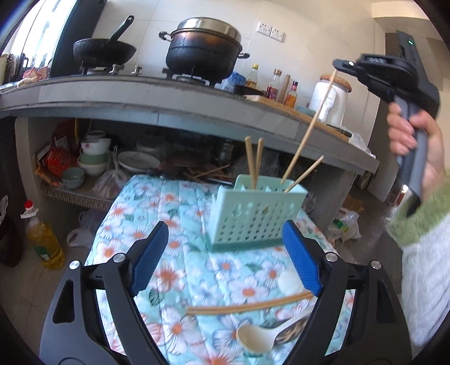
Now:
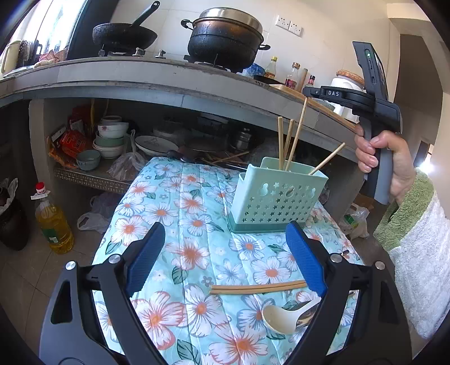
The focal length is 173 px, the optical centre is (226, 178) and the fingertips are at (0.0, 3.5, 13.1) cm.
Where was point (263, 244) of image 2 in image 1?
[240, 264]
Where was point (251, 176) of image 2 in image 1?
[223, 199]
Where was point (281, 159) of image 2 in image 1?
[253, 180]
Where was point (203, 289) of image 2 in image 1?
[179, 309]
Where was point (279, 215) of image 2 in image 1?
[256, 233]
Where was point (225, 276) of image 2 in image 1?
[201, 297]
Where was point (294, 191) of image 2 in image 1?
[271, 209]
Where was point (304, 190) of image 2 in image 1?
[282, 206]
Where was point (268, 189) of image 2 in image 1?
[242, 210]
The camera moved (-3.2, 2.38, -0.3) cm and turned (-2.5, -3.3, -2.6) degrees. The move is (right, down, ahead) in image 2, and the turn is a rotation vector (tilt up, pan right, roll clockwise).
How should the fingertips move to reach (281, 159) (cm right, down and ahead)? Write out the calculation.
Match in image 1: (253, 180)
Lens distortion: too large to triangulate
Depth ≈ 27.5 cm
Right of the camera ≈ 9.2 cm
Down from the camera ≈ -3.1 cm
Offset = (right, down, depth) − fingertips = (9.2, -3.1, 27.5) − (0.0, 3.5, 13.1) = (9.2, -6.6, 14.4) cm
Between the fingers? no
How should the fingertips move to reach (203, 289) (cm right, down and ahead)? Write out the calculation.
Match in image 1: (179, 309)
Lens distortion: too large to triangulate
Depth ≈ 20.1 cm
Right of the camera ≈ -3.1 cm
Down from the camera ≈ 15.2 cm
Offset = (right, down, depth) − fingertips = (-3.1, 15.2, 20.1) − (0.0, 3.5, 13.1) = (-3.1, 11.7, 7.0) cm
Between the fingers? no
